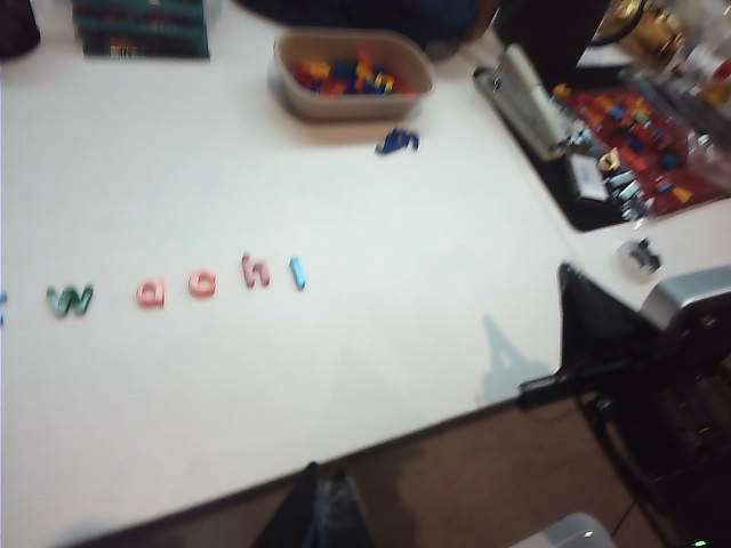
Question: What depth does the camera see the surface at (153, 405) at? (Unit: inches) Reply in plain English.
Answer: Seen from the camera, the surface at (153, 405) lies at a depth of 15.4 inches.

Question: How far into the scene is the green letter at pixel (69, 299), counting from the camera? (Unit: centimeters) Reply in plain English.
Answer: The camera is separated from the green letter at pixel (69, 299) by 40.7 centimeters.

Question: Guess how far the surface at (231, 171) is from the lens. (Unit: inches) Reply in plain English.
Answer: The camera is separated from the surface at (231, 171) by 20.6 inches.

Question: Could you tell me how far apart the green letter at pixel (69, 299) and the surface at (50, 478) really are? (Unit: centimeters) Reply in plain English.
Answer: The real-world distance between the green letter at pixel (69, 299) and the surface at (50, 478) is approximately 13.3 centimeters.

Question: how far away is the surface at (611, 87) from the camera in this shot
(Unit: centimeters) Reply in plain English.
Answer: The distance between the lens and the surface at (611, 87) is 81.7 centimeters.

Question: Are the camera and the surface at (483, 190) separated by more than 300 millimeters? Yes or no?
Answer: Yes

